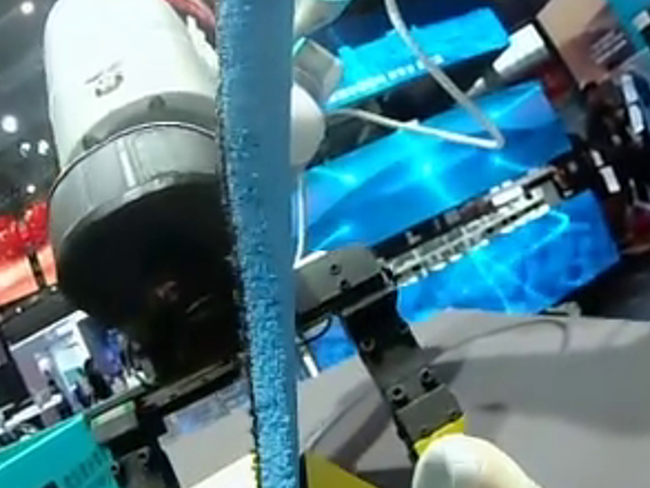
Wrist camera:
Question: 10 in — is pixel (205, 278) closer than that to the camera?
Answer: yes

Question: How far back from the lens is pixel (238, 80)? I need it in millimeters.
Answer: 64 mm from the camera.

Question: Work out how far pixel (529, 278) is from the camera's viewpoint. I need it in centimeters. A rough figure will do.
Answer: Close to 246 cm.

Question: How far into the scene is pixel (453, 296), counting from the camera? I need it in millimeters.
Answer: It's 2422 mm away.

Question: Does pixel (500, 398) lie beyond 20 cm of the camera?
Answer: yes

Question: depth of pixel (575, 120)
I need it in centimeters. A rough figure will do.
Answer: Around 366 cm.

